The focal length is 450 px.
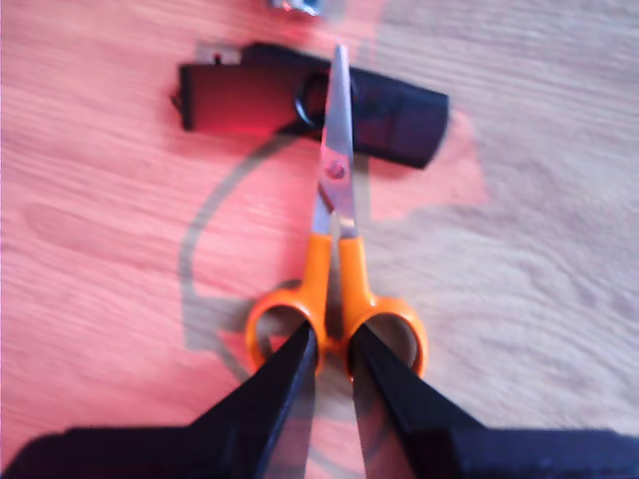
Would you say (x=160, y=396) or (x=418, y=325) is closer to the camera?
(x=418, y=325)

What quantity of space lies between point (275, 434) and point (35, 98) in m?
0.127

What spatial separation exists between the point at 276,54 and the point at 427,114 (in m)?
0.043

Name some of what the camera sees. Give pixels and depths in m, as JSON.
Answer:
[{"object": "scissors", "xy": [336, 261], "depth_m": 0.134}, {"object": "black stick", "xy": [241, 98], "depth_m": 0.121}]

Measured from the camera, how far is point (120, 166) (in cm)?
14.0

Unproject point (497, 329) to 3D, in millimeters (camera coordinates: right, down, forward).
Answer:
(51, 27, 135)

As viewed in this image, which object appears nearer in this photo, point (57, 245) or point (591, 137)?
point (591, 137)

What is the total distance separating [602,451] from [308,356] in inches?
2.57

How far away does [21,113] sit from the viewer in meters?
0.141

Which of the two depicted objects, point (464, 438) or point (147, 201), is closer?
point (464, 438)

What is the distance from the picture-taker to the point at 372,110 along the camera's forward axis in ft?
0.389

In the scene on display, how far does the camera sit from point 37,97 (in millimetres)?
140

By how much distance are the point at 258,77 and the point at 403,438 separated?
9.2cm

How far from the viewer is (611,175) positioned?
4.81 inches

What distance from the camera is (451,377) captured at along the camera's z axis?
14.0 centimetres

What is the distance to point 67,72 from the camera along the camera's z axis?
13.7 cm

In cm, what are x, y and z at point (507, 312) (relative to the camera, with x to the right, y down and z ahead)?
(5.3, 2.2, 13.4)

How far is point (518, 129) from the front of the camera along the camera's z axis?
123 millimetres
